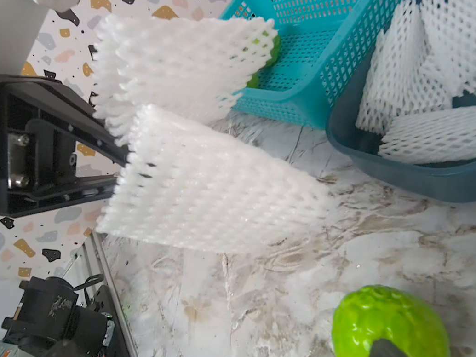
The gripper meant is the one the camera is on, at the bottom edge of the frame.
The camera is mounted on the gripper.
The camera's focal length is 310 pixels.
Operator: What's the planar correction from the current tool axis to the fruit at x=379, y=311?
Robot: right: 102 mm, down: 77 mm
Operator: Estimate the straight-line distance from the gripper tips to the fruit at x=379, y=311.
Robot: approximately 154 mm
